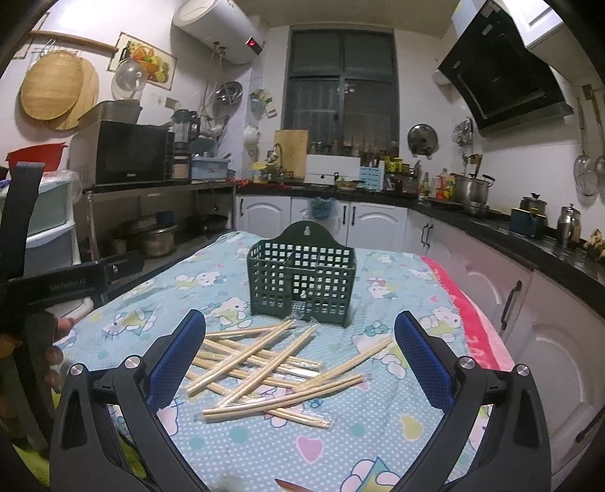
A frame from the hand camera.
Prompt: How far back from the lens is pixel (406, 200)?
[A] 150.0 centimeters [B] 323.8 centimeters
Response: [A]

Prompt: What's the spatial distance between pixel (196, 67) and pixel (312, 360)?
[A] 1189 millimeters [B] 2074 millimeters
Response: [B]

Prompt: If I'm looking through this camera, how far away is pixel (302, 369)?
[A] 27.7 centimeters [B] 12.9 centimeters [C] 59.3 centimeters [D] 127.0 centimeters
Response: [A]

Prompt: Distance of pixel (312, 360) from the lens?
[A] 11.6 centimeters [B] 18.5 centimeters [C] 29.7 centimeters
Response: [C]

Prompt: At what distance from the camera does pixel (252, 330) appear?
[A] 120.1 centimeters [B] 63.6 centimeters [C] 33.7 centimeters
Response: [C]

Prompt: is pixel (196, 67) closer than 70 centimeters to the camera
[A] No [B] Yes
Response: [A]

